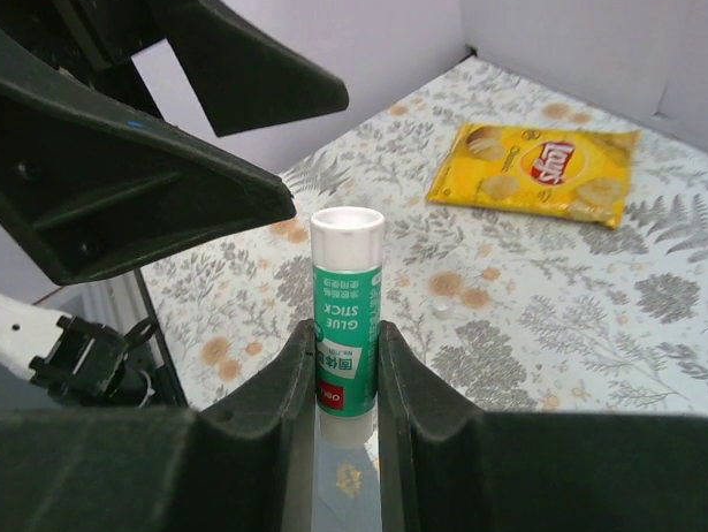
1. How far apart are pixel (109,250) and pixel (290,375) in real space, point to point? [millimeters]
~98 mm
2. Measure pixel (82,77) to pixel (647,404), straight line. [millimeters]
~484 mm
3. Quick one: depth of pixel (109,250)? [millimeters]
~158 mm
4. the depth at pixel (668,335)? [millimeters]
~439 mm
